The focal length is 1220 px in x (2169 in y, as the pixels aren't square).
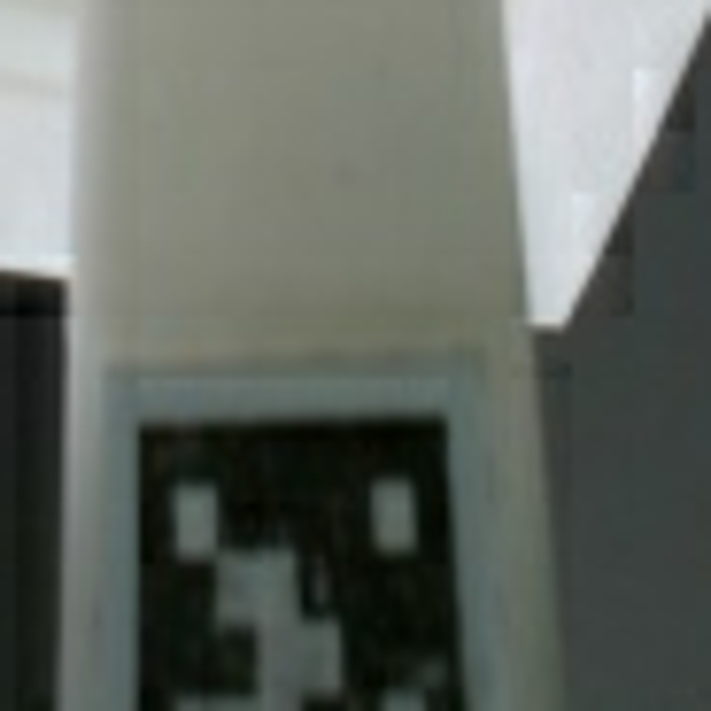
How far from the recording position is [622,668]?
0.942 feet

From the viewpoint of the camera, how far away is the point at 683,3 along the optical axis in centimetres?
14.2

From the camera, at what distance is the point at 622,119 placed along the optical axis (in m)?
0.151

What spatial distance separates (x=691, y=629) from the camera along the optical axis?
0.920ft

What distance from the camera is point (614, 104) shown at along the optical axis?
0.490 feet

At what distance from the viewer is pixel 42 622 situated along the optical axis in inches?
10.11

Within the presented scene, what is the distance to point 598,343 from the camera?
22.4 centimetres

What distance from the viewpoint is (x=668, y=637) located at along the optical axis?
0.282m

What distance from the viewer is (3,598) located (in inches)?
9.87
